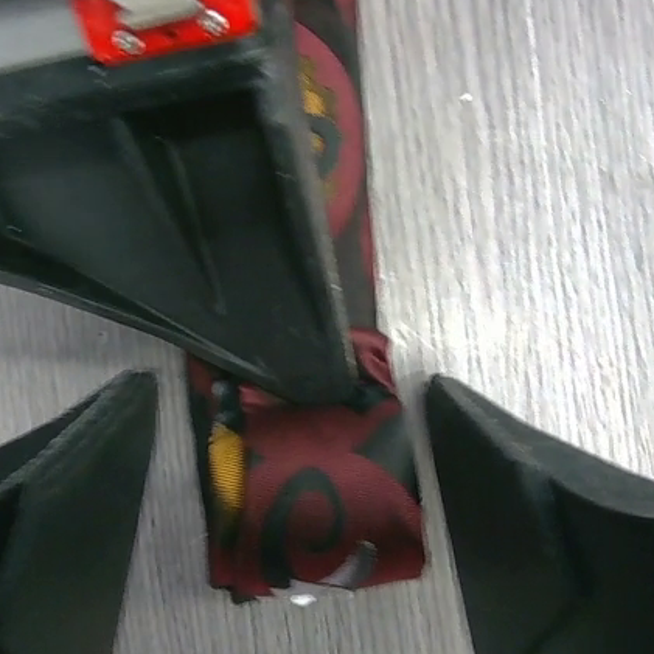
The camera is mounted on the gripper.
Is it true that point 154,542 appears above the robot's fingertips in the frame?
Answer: no
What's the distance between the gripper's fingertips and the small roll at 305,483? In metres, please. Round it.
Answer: 0.03
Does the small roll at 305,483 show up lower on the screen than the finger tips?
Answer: yes
